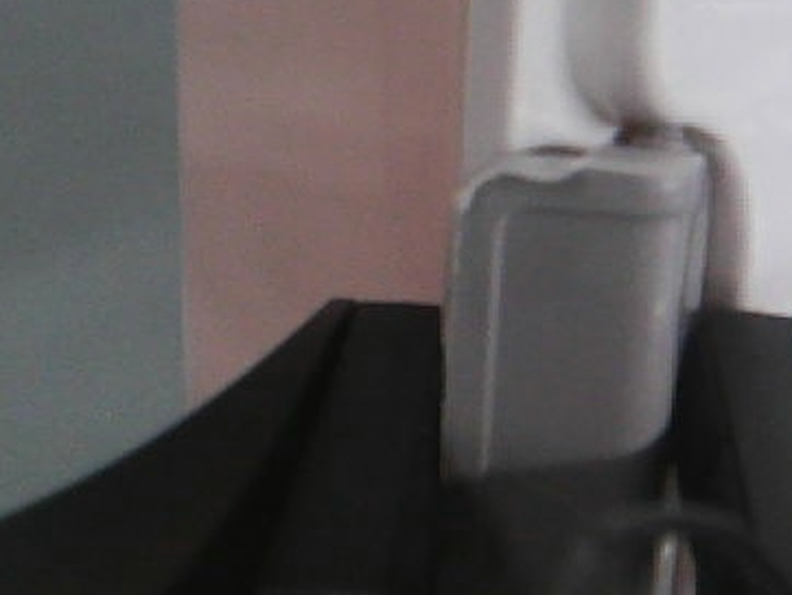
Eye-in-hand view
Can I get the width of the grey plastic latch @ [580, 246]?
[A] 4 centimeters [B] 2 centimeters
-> [B] 2 centimeters
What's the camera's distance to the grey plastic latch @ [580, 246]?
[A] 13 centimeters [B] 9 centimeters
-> [B] 9 centimeters
